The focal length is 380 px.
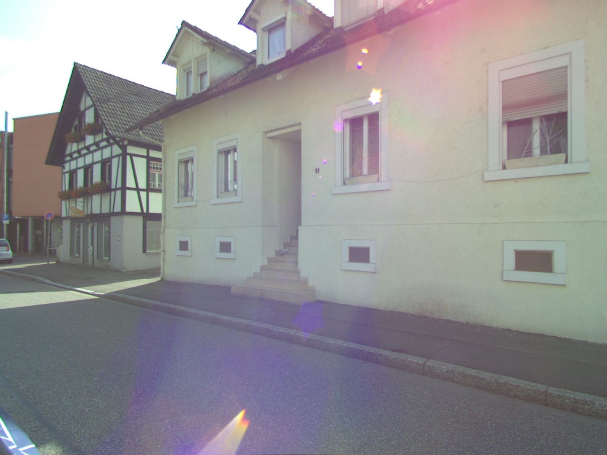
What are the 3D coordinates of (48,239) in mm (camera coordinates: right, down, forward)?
(-21570, 968, 31597)

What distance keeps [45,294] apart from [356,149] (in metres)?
9.86

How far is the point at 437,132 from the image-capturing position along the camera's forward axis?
663cm

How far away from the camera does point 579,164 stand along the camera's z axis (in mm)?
5298

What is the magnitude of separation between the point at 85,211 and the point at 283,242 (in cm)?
1287

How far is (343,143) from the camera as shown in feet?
26.2

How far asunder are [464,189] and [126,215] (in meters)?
13.5

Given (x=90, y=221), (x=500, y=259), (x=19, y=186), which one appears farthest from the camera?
(x=19, y=186)

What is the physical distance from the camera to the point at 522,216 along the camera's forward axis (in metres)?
5.79

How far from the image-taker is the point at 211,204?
1077 cm

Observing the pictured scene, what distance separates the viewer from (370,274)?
24.3 ft

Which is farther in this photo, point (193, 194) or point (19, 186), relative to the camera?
point (19, 186)

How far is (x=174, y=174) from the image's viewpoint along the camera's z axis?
12.3 meters

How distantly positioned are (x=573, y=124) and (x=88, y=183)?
63.2ft

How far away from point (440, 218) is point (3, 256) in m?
25.0

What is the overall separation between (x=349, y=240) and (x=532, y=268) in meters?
3.21

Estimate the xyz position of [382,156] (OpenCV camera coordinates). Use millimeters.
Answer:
(1520, -1335, 7352)

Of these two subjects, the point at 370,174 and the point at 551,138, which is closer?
the point at 551,138

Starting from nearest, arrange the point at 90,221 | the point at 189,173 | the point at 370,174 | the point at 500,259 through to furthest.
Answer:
the point at 500,259
the point at 370,174
the point at 189,173
the point at 90,221

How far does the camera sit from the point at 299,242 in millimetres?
10023

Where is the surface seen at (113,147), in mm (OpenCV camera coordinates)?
(-8080, -3314, 15926)

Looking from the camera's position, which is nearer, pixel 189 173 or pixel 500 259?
pixel 500 259

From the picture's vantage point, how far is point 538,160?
5.66m
